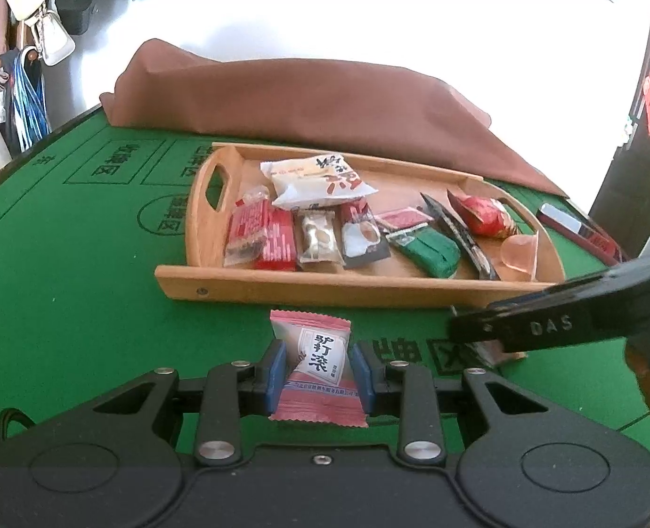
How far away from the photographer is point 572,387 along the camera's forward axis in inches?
8.50

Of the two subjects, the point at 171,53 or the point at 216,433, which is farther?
the point at 171,53

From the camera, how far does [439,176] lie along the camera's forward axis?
1.507 feet

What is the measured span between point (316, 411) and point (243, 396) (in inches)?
2.16

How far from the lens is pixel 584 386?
0.217 meters

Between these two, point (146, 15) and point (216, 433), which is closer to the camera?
point (216, 433)

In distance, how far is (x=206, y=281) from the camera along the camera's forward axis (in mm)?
216

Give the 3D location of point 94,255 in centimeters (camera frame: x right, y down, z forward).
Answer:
(-19.3, -0.7, 25.0)

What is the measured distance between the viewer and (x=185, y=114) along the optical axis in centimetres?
47.9

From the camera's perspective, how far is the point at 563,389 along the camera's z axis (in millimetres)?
214

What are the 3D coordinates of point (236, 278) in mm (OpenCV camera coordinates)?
(-56, 9, 218)

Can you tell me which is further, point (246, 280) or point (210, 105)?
point (210, 105)

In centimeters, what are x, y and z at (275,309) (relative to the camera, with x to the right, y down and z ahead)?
(-3.4, 3.1, 24.1)

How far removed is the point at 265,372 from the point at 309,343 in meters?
0.052

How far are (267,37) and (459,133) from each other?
61.5 centimetres

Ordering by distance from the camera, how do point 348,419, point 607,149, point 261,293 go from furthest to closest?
point 607,149, point 261,293, point 348,419

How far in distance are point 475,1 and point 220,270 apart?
42.62 inches

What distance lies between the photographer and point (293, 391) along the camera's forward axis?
143 millimetres

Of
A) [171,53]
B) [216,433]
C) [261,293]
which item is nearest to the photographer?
[216,433]

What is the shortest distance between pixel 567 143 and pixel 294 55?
3.418ft

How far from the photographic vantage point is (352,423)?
14.0cm

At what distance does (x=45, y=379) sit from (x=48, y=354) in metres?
0.020

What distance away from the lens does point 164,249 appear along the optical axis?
272 millimetres
